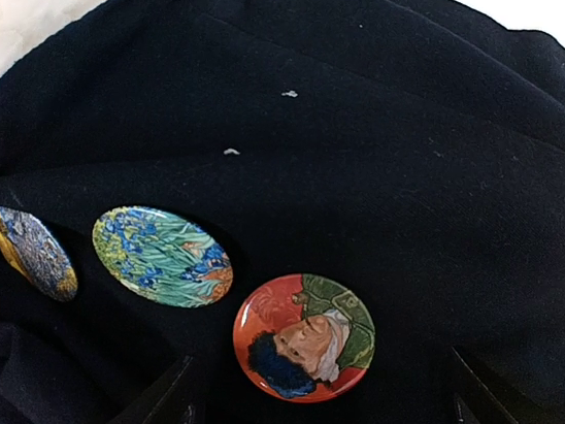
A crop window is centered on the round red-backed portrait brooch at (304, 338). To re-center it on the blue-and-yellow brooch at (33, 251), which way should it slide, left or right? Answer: Left
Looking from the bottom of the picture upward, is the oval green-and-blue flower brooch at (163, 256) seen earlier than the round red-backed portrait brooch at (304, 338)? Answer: No
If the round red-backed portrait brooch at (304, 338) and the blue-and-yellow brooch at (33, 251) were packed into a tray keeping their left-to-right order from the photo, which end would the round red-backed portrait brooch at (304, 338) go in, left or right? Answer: Right
